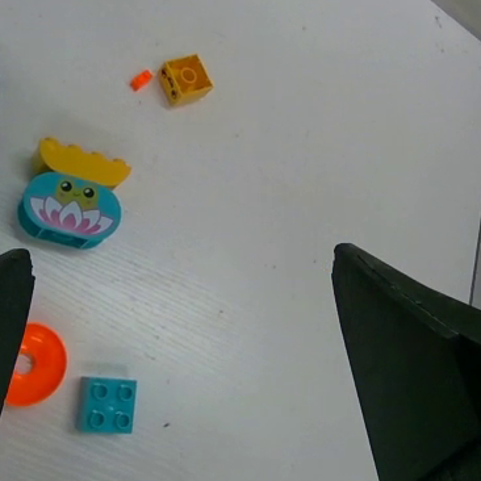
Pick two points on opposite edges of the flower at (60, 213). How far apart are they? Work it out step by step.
Physical span ~ 5.1 cm
Edge pixels: (31, 206), (110, 226)
Span in pixels = sqrt((110 - 31)**2 + (226 - 206)**2) = 81 px
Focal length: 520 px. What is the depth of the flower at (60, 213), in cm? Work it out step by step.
Depth = focal length * physical span / span in pixels = 520 * 5.1 / 81 = 32.7 cm
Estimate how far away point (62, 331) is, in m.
0.336
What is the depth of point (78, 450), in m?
0.320
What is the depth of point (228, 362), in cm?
37.8
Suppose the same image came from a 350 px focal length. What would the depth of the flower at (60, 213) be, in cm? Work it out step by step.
Depth = focal length * physical span / span in pixels = 350 * 5.1 / 81 = 22.0 cm
